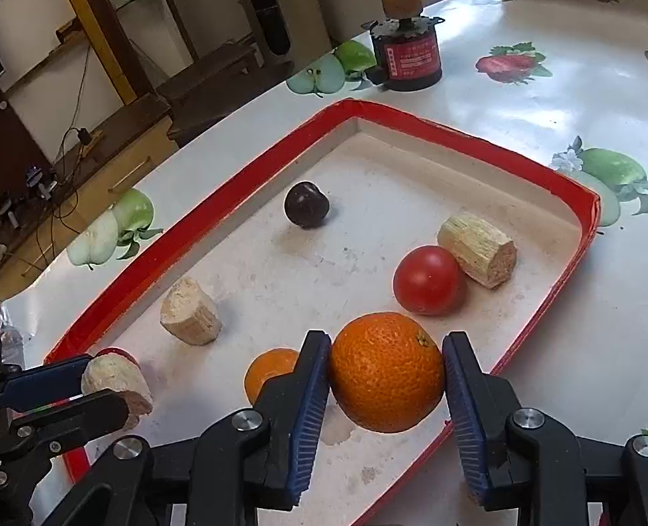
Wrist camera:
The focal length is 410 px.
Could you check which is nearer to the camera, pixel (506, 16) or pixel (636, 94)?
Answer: pixel (636, 94)
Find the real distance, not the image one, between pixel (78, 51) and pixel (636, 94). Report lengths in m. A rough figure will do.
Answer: 2.10 meters
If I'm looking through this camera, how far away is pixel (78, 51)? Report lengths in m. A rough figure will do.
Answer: 1.49 meters
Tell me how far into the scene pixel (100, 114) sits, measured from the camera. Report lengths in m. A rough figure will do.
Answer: 1.75 meters
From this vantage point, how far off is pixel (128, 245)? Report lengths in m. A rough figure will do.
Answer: 0.31 meters
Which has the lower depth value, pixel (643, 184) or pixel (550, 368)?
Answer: pixel (550, 368)
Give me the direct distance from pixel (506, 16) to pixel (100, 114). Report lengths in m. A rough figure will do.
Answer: 1.98 meters
